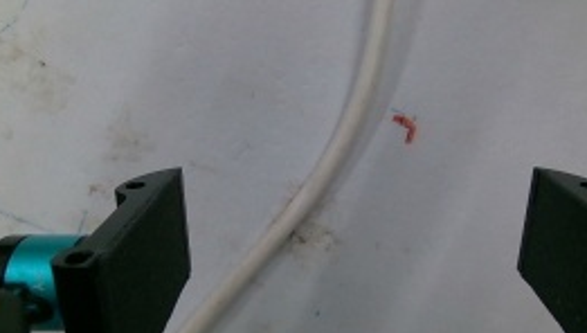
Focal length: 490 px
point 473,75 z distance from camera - 17.5 cm.
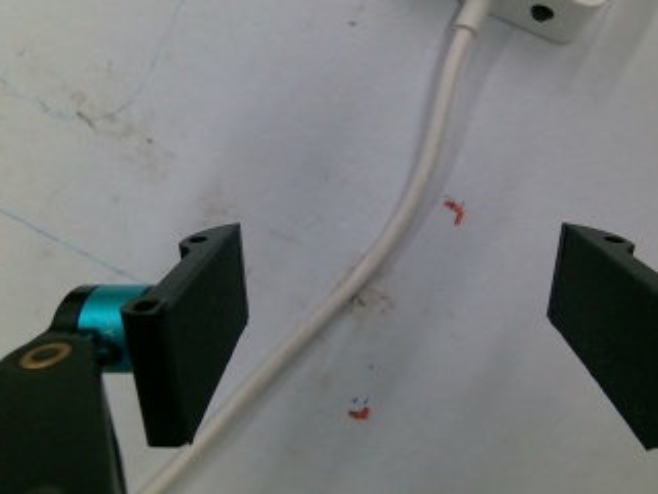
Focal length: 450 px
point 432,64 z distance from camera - 19.0 cm.
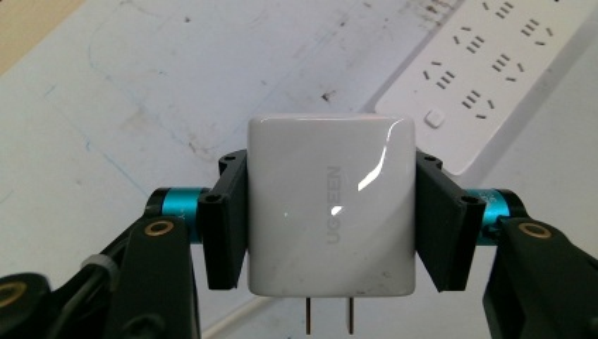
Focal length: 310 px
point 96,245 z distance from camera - 25.6 cm.
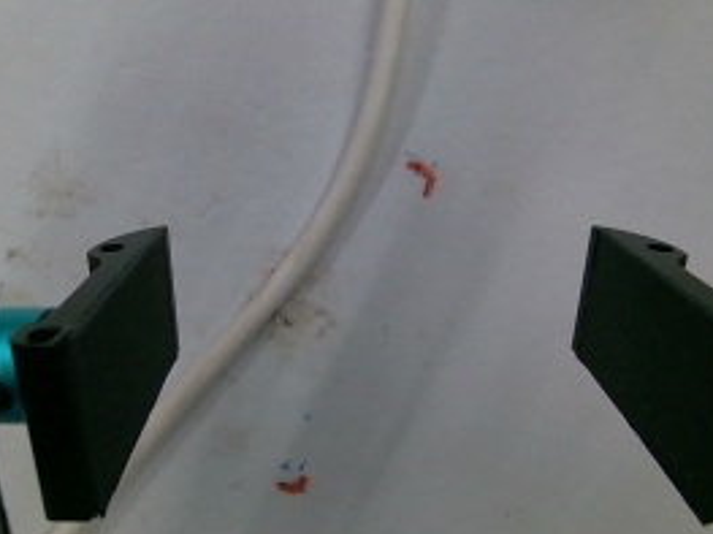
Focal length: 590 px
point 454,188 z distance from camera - 16.6 cm.
